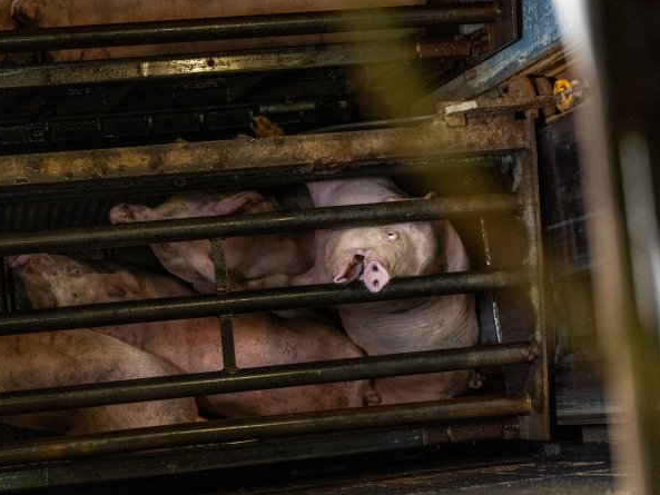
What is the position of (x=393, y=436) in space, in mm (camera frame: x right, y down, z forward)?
(189, 565, 5028)

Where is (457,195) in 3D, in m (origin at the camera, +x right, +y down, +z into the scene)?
(0.39, -0.16, 5.14)

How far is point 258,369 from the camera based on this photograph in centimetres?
432

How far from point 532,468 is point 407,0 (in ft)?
6.77

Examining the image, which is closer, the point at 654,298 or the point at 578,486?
the point at 654,298

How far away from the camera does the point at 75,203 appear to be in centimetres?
571

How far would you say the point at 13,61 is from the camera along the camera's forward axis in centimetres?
538

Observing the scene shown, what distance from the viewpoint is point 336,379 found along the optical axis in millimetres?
4363

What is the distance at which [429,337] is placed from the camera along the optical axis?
5262 mm

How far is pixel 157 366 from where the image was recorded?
521 cm

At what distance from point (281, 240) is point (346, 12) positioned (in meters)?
1.11

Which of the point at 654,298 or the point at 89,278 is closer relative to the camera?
the point at 654,298

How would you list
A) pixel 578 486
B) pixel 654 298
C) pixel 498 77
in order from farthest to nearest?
pixel 498 77 → pixel 578 486 → pixel 654 298

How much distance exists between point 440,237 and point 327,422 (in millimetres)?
903

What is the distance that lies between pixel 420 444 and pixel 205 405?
900mm

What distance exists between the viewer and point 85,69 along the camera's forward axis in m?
4.85

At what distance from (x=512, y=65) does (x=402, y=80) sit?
1.47 m

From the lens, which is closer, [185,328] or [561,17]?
[561,17]

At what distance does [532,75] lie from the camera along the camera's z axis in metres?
4.67

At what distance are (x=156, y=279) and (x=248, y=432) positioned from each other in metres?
1.81

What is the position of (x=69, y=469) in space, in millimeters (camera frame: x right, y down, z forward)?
(-726, 620, 4689)

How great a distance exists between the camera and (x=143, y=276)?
5.92m

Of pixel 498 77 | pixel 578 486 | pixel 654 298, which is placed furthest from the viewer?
pixel 498 77
